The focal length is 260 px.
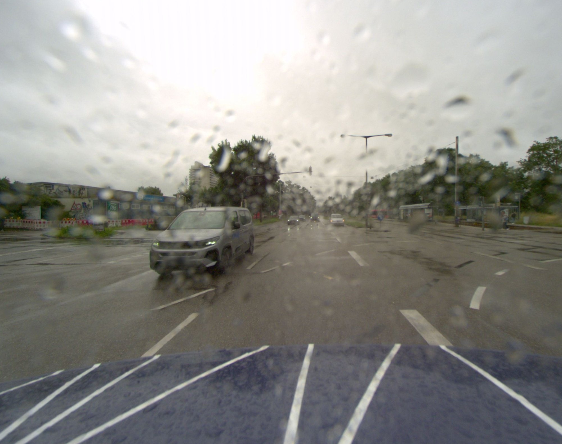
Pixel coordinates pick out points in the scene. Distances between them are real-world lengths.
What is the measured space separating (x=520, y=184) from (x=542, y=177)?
7.02 m

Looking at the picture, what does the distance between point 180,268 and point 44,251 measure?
11.7 m

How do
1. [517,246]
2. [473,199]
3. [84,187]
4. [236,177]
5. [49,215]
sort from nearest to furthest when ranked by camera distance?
[517,246] < [236,177] < [49,215] < [84,187] < [473,199]

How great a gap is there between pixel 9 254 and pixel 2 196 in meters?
27.0

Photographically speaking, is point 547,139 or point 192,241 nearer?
point 192,241

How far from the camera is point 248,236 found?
368 inches

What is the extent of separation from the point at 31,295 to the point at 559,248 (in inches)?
754

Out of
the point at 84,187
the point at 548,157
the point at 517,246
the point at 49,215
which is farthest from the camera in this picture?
the point at 548,157

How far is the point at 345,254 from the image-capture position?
1000 centimetres

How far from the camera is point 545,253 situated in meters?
9.24

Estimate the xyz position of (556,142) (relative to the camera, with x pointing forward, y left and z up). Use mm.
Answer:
(53184, -66129, 18971)

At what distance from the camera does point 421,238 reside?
15.5m

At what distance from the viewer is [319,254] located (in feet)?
34.6

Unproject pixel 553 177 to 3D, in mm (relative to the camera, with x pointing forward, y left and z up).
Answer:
(55552, -68072, 10971)

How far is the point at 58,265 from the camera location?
10.2m

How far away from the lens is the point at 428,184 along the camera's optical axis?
65289mm

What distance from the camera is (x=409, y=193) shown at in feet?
246

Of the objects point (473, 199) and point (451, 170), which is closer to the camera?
point (451, 170)

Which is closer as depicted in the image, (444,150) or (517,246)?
(517,246)

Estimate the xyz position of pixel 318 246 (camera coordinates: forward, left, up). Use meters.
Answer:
(12.76, -1.94, -1.22)

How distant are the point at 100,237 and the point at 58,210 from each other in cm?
2471

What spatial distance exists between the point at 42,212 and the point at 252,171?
1047 inches

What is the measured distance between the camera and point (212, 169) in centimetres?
3359
